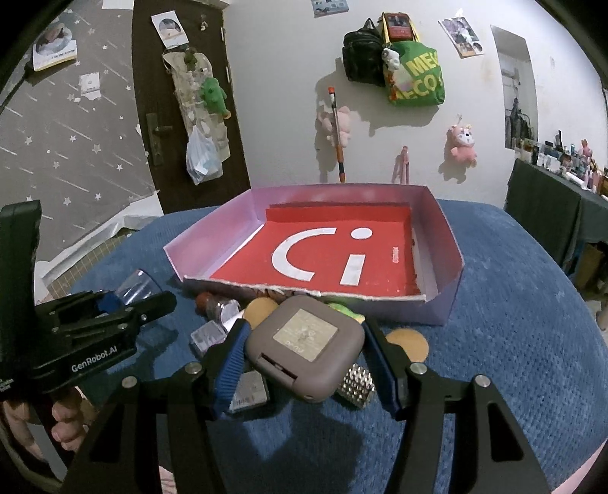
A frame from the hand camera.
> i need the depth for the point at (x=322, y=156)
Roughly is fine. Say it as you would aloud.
one thousand three hundred forty-nine millimetres
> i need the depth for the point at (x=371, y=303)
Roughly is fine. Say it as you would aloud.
one hundred eighty-four millimetres
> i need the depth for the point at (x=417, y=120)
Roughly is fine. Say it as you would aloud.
one thousand thirty-five millimetres
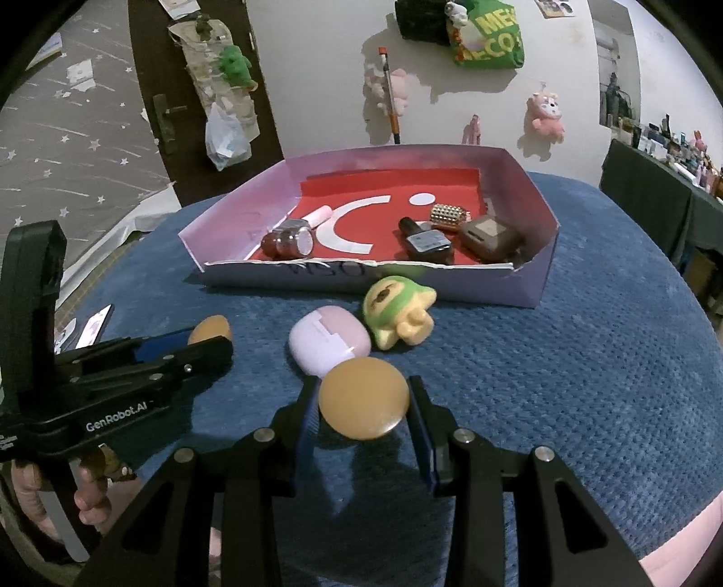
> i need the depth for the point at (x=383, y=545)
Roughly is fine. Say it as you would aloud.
ninety-four millimetres
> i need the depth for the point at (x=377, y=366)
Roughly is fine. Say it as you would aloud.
one hundred eighteen millimetres
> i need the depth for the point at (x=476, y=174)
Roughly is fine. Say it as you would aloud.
three hundred five millimetres
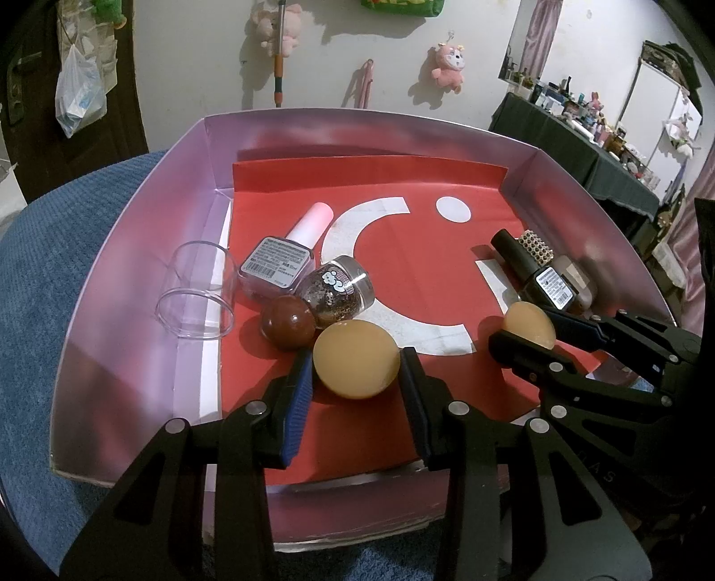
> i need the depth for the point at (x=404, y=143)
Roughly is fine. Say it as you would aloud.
two hundred three millimetres
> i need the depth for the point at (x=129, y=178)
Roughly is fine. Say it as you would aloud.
two hundred eleven millimetres
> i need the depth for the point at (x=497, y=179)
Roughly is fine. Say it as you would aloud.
two hundred forty millimetres
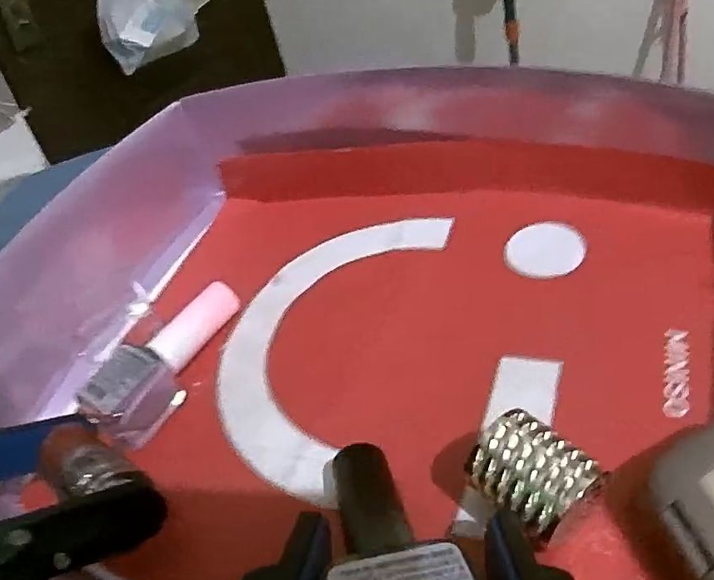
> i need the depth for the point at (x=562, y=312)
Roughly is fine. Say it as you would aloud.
one hundred seventy-four millimetres
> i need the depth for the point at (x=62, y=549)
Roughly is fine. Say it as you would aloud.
one hundred three millimetres
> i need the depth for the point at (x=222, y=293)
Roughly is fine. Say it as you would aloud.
two hundred eleven millimetres
